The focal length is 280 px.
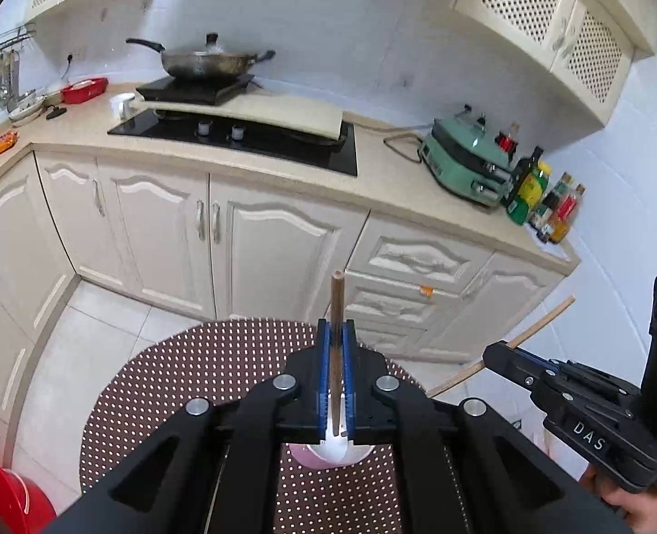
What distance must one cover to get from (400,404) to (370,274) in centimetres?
75.8

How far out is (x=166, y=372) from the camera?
333mm

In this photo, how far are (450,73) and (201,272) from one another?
118.5cm

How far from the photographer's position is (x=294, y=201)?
657 millimetres

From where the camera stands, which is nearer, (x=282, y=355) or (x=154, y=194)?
(x=282, y=355)

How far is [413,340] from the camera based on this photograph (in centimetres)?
108.8

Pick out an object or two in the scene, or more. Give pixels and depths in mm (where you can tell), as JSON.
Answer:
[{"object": "pink-and-white cup", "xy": [334, 455], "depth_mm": 231}, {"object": "dark brown wooden chopstick", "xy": [335, 305]}, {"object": "round brown polka-dot worktop", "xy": [189, 378], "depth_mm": 339}]

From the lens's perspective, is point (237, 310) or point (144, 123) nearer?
point (144, 123)

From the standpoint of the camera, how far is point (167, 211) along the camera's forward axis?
2.275 feet

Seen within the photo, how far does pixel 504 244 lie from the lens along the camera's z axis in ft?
2.288

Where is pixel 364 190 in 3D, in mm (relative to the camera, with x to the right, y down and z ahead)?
(84, -180, 642)

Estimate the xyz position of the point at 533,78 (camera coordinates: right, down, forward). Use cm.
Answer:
(86.5, -79.6, 74.2)

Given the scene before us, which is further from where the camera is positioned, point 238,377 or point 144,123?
point 144,123

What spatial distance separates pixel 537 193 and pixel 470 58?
1.943 feet

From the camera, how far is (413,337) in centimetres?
106.9

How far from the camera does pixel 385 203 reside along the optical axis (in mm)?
637

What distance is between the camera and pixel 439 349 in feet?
3.746

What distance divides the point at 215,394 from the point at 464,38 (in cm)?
129.5
